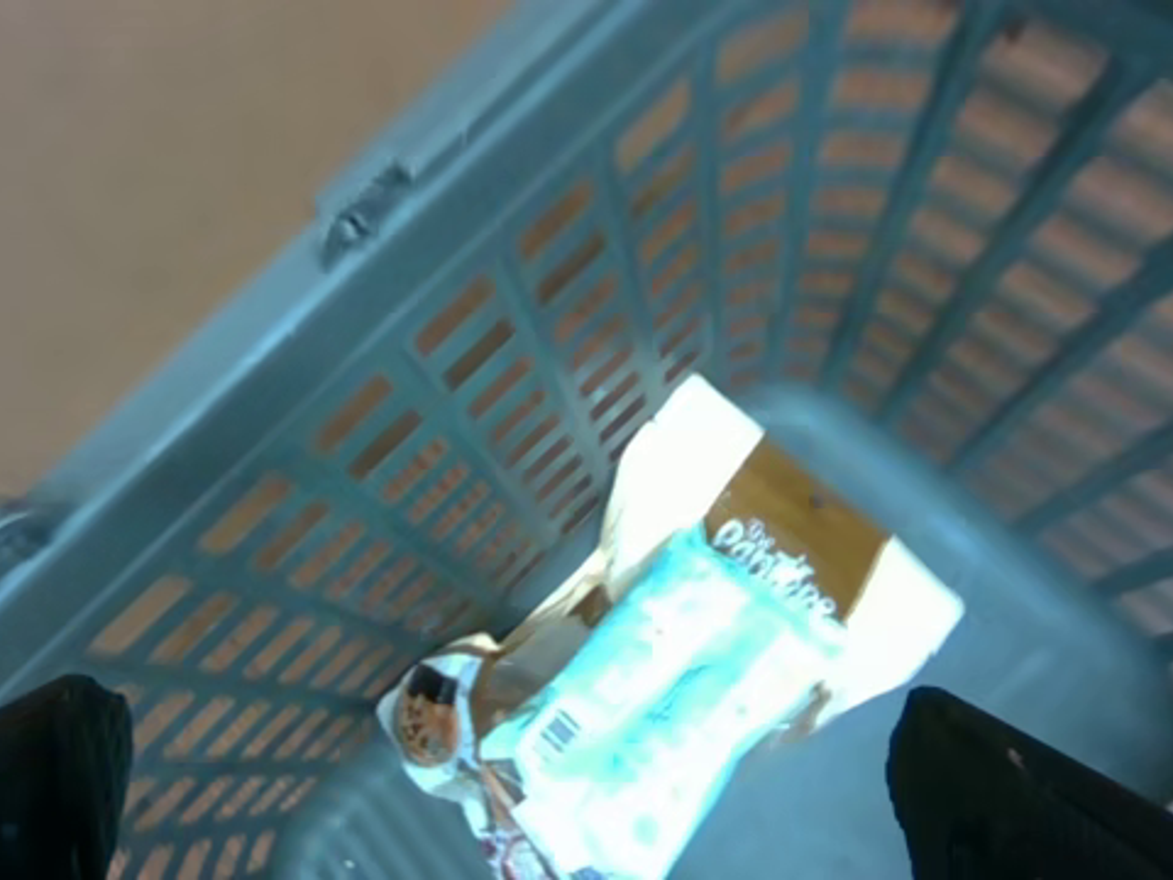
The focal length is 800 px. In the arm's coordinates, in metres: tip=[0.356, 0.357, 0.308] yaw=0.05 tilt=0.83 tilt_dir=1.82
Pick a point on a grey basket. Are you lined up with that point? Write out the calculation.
Grey basket: at (900, 211)
Going straight down, the gripper lands at: (617, 732)
Offset right in the image ≈ 0.103 m
Offset up in the image ≈ 0.157 m
Image right, in the arm's axes = (cos(yaw), sin(yaw)) = (cos(0.05), sin(0.05)) = (0.999, 0.050)
Image up, in the arm's axes = (-sin(yaw), cos(yaw)) = (-0.050, 0.999)
Move = offset right × image right + offset up × image up = 0.103 × (0.999, 0.050) + 0.157 × (-0.050, 0.999) = (0.095, 0.162) m
Goal = tip + move = (0.356, 0.357) + (0.095, 0.162) = (0.451, 0.519) m
Length of the move = √(0.095² + 0.162²) = 0.188 m
Lined up (within 0.02 m)? 0.188 ≥ 0.02, so no
